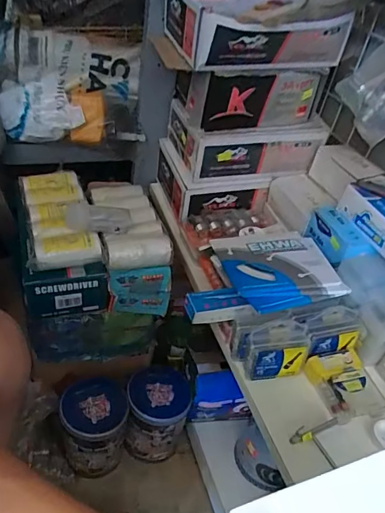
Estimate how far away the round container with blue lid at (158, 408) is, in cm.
80.4
